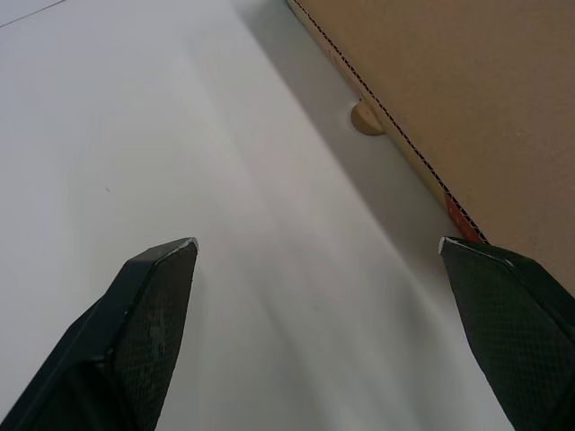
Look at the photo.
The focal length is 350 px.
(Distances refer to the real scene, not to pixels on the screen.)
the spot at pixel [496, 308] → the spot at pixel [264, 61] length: 6in
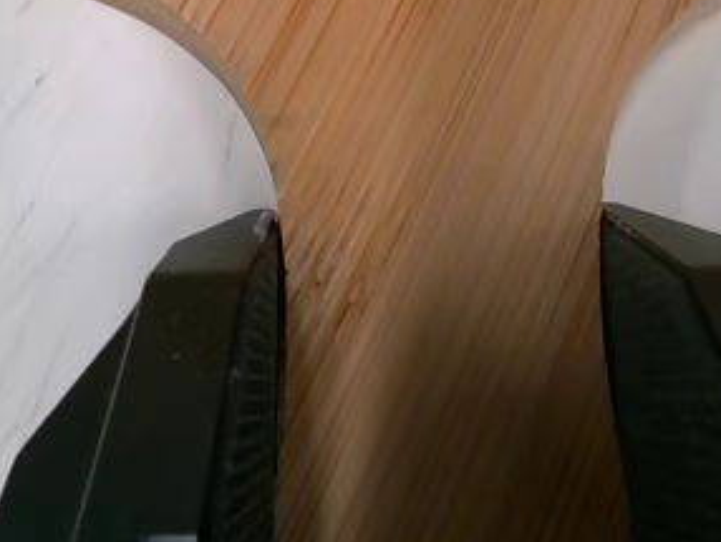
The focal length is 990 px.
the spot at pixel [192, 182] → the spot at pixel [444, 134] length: 1in
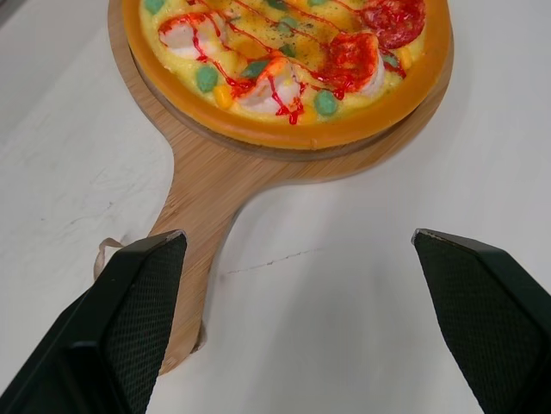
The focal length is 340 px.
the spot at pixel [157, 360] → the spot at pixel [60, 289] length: 4in
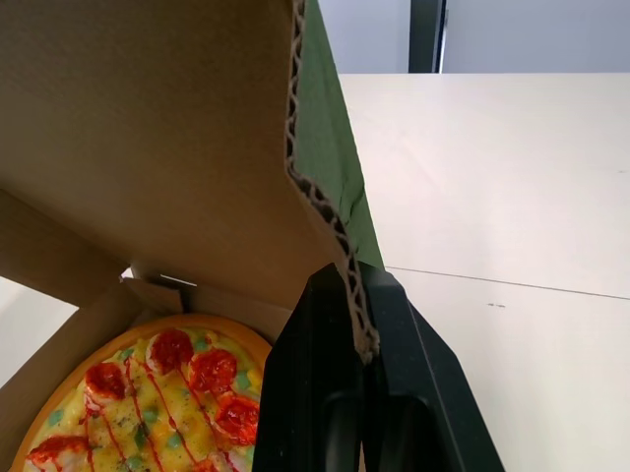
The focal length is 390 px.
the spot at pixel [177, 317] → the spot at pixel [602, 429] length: 11in
